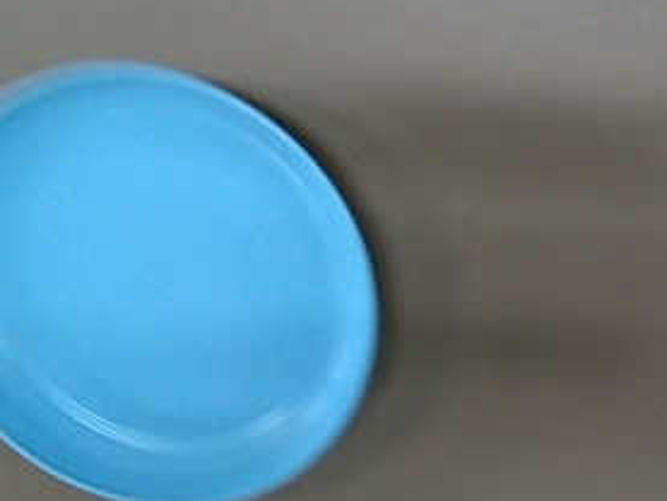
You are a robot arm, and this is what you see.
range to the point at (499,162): 38.4 centimeters
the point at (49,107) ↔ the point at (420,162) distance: 15.3 centimeters
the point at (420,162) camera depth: 39.0 centimeters
